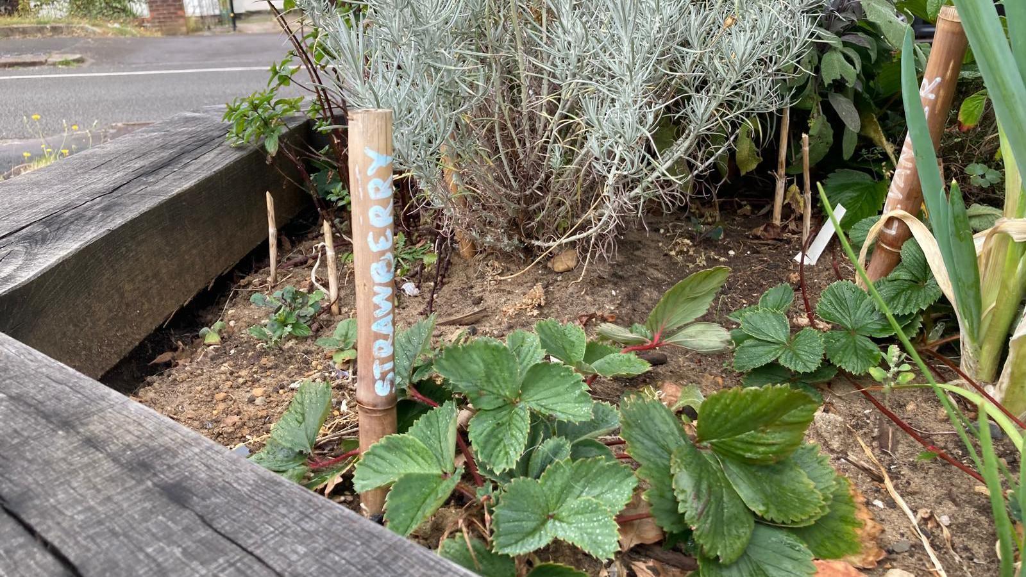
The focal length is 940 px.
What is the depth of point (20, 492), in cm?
39.7
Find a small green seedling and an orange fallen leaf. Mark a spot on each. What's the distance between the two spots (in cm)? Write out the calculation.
Small green seedling: pixel (286, 313), depth ≈ 74.9 cm
Orange fallen leaf: pixel (866, 535), depth ≈ 51.7 cm
Offset across the image ≈ 39.2 cm
Depth offset = 74.9 - 51.7 = 23.2 cm
Total distance = √(offset across the image² + depth offset²) = √(39.2² + 23.2²) = 45.6 cm
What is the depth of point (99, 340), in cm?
70.1
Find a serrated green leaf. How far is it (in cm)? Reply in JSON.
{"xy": [654, 453], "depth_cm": 49.3}
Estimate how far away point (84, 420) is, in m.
0.44
